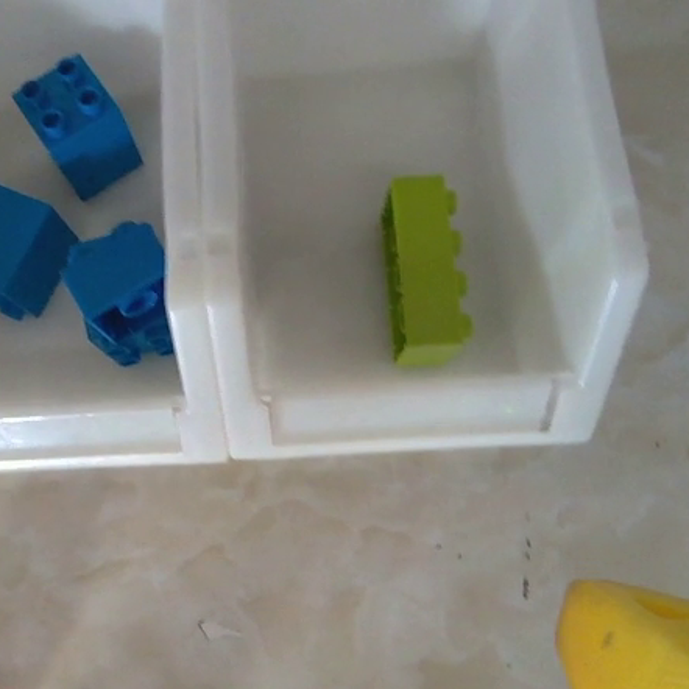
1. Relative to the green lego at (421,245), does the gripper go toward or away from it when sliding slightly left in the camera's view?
away from
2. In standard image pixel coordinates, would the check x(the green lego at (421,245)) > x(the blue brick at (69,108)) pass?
yes
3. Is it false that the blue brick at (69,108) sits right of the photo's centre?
yes
